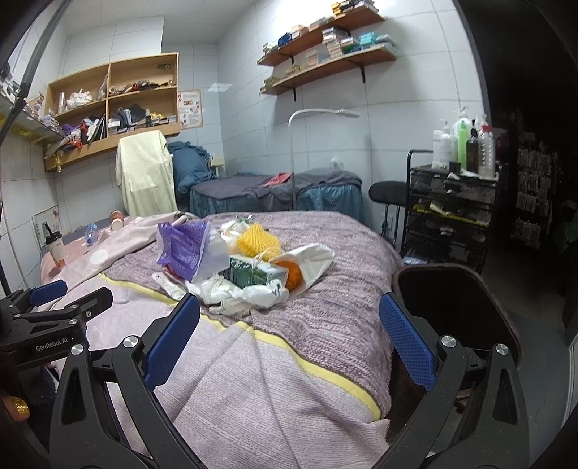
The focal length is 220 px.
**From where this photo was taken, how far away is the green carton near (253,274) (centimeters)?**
Somewhere near 31 centimeters.

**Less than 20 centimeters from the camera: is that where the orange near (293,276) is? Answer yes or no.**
no

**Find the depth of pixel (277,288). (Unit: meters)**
Maybe 0.26 meters.

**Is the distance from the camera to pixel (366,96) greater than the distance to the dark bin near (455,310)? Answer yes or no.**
yes

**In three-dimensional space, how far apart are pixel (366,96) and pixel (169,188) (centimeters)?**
It comes to 153 centimeters.

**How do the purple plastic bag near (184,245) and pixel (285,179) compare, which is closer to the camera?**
The nearer one is the purple plastic bag near (184,245).

